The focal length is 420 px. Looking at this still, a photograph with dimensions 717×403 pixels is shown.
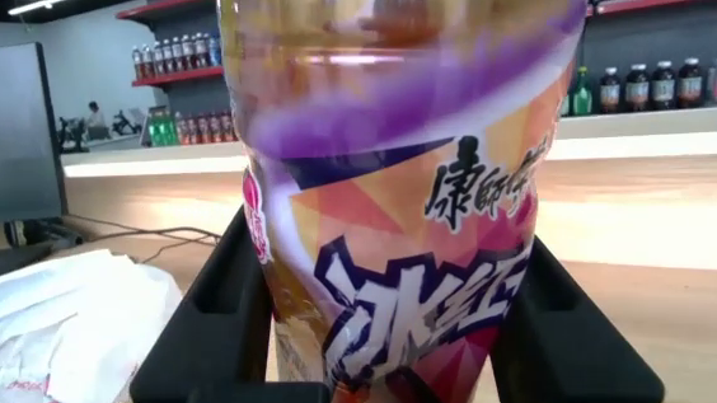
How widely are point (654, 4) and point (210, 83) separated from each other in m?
1.840

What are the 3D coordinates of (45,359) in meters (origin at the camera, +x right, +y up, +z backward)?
(-0.305, -0.154, -0.375)

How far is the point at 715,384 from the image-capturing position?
0.327 metres

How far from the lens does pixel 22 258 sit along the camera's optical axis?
0.648 meters

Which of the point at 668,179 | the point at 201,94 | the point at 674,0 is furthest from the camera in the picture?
the point at 201,94

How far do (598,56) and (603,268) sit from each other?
1.350m

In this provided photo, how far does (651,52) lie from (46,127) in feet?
5.852

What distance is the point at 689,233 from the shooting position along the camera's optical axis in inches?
18.37

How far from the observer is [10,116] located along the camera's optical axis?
552 millimetres

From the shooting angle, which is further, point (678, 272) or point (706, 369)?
point (678, 272)

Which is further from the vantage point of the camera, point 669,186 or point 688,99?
point 688,99

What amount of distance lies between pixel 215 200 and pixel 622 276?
1.971 ft

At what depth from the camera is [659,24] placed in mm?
1430

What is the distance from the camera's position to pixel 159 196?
0.714 metres

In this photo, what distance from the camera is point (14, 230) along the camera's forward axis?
0.704m

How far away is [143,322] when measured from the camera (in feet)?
1.166

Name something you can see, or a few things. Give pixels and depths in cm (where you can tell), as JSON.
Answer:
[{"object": "wooden counter", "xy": [661, 229], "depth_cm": 47.1}, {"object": "white shopping bag", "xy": [40, 331], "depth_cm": 42.2}, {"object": "tea bottle", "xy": [407, 192]}]

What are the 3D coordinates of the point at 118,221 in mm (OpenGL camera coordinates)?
(-455, -39, -745)
